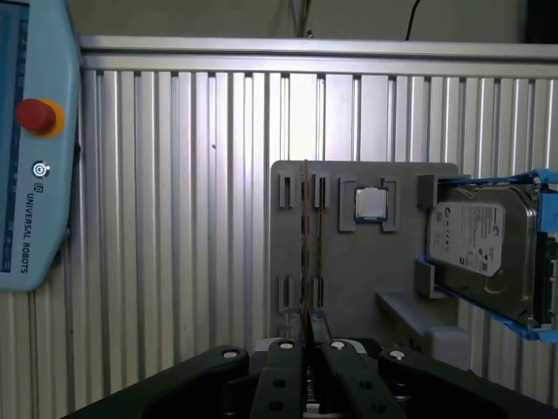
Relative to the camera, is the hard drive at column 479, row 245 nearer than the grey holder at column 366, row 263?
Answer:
Yes
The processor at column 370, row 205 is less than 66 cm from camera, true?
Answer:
Yes
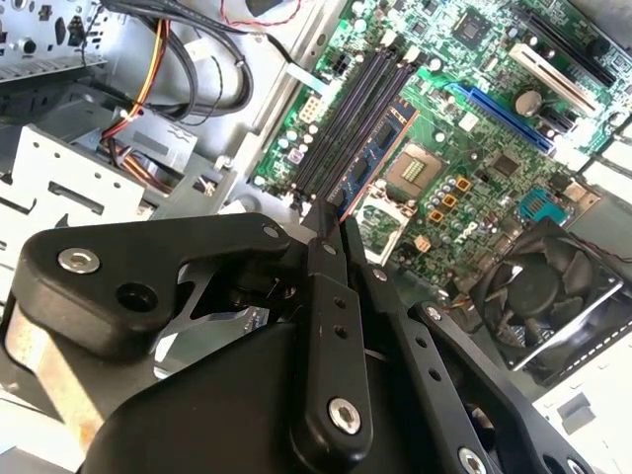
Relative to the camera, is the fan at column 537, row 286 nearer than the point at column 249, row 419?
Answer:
No
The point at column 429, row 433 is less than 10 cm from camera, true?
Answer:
Yes
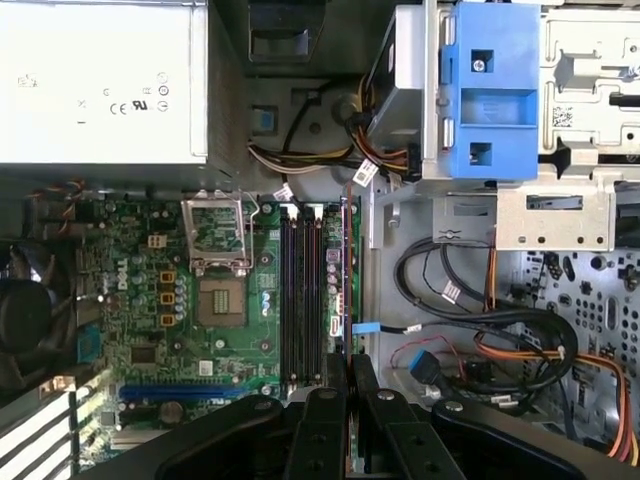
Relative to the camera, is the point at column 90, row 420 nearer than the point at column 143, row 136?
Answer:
No
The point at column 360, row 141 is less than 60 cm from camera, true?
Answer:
Yes
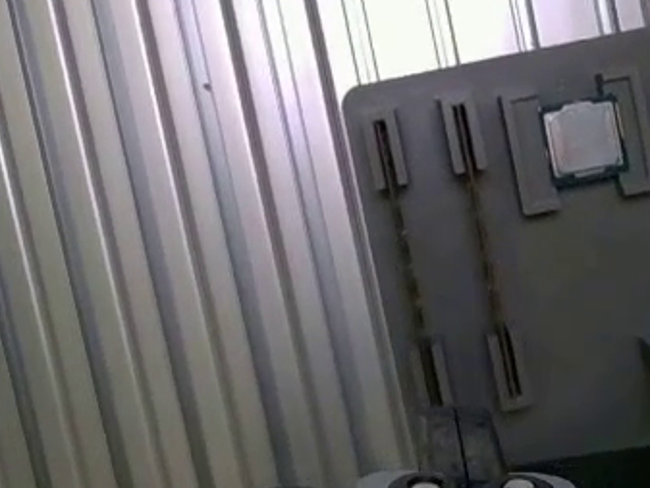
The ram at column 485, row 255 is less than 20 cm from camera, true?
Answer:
No
